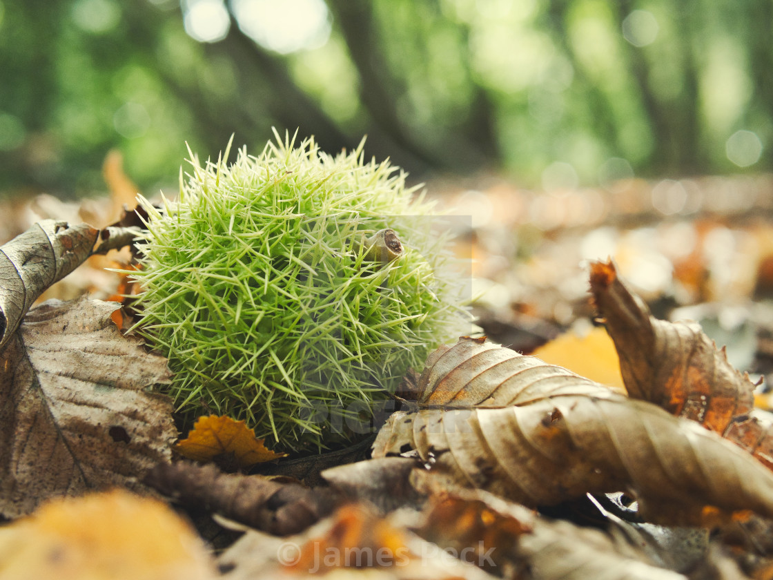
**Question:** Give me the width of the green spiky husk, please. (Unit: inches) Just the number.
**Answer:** 2.4

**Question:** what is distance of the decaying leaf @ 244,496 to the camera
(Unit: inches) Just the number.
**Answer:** 4.0

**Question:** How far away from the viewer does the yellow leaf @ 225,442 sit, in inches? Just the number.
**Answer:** 4.5

